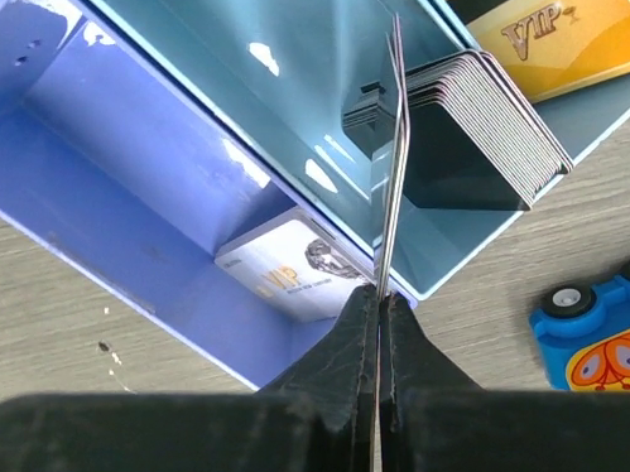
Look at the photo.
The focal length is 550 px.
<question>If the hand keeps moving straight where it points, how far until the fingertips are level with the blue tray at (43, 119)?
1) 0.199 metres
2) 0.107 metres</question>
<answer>2</answer>
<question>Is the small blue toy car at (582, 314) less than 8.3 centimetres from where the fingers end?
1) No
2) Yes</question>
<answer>1</answer>
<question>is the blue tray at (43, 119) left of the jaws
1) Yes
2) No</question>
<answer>1</answer>
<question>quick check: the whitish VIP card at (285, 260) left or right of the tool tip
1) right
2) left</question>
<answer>2</answer>
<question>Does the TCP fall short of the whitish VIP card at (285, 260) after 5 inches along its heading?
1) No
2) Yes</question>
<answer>1</answer>
